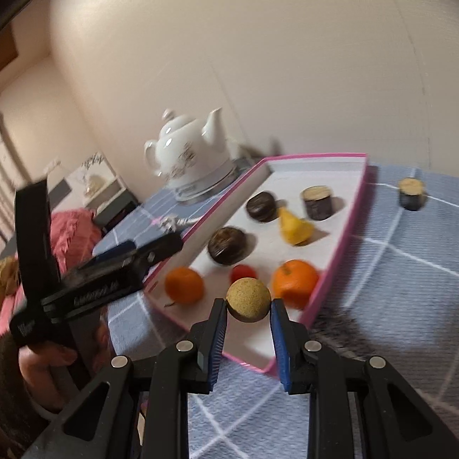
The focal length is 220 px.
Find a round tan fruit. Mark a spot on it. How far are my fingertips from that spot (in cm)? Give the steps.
Where the fingertips would meet: at (250, 306), depth ≈ 12.9 cm
Round tan fruit: at (249, 299), depth ≈ 11.5 cm
Ahead = object depth − fingertip depth = 11.5 − 12.9 = -1.4 cm
Right of the fingertips ≈ -0.1 cm
Down from the fingertips ≈ -0.8 cm
Total distance = √(ahead² + right² + down²) = √((-1.4)² + (-0.1)² + (-0.8)²) = 1.6 cm
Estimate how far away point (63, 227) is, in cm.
107.2
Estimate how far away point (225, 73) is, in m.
0.357
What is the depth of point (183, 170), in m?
0.379
